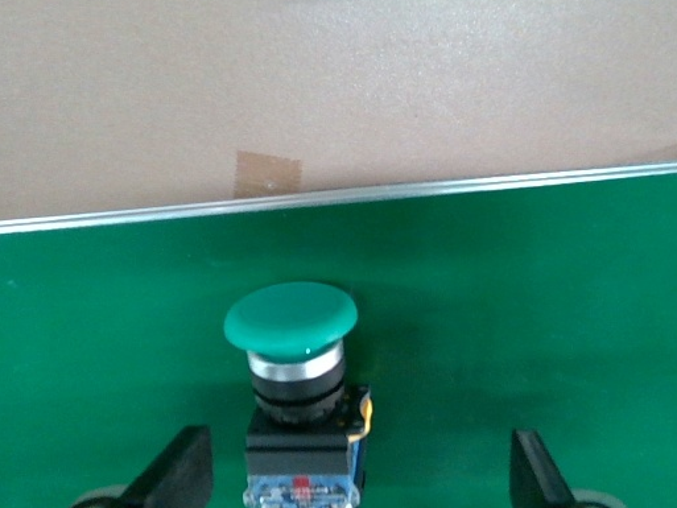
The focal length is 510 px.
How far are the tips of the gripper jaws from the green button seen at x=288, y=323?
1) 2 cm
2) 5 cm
2) 5 cm
